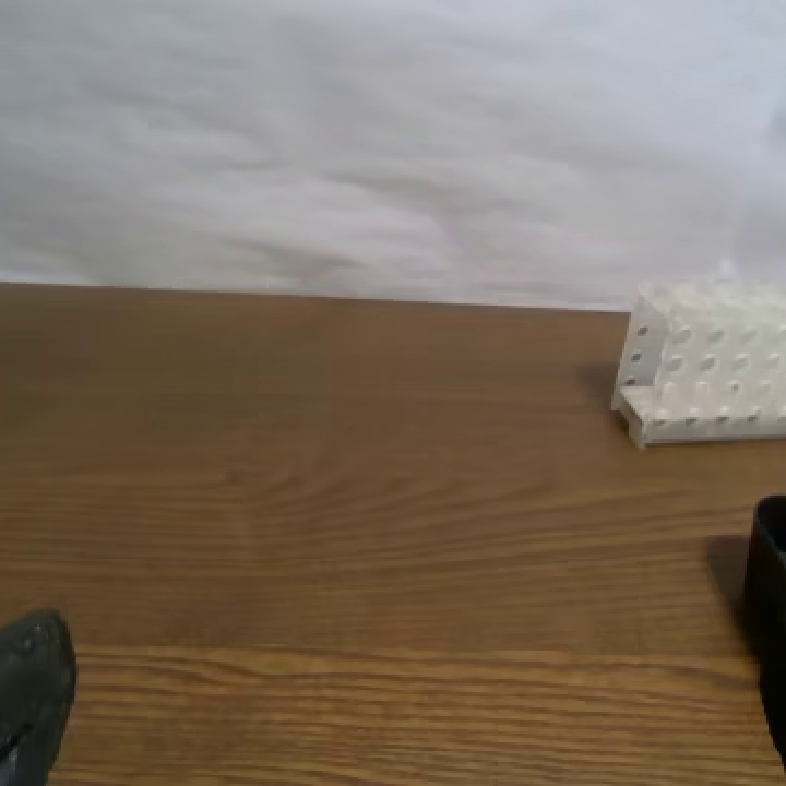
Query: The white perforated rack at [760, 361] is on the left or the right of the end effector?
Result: Right.
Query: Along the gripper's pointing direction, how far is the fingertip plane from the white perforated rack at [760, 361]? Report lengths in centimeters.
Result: 33.7 centimeters.
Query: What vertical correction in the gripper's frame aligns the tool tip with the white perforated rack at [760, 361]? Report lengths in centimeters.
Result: 10.1 centimeters down.
